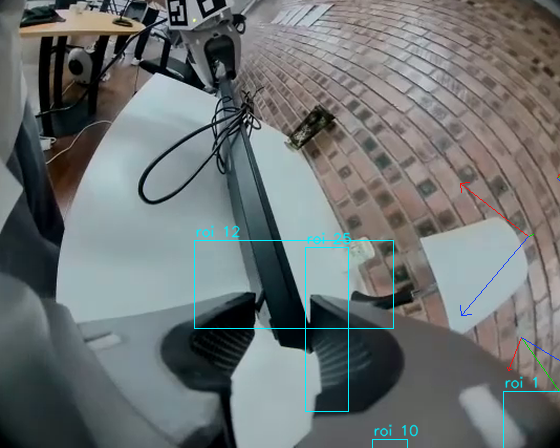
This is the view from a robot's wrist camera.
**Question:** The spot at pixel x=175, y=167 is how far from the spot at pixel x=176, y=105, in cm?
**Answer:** 20.9 centimetres

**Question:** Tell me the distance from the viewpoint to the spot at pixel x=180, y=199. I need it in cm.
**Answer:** 19.7 centimetres

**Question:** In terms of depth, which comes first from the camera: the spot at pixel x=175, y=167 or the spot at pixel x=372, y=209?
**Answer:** The spot at pixel x=175, y=167

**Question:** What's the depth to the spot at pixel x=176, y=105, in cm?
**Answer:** 27.3 centimetres

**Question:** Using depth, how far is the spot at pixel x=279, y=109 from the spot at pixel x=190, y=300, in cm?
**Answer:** 99.1 centimetres

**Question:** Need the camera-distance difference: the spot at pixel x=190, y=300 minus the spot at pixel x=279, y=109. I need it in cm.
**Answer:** -64.3 centimetres

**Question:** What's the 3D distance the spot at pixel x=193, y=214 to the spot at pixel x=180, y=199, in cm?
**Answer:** 2.8 centimetres

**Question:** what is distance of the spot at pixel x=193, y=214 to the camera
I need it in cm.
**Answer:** 20.1 centimetres

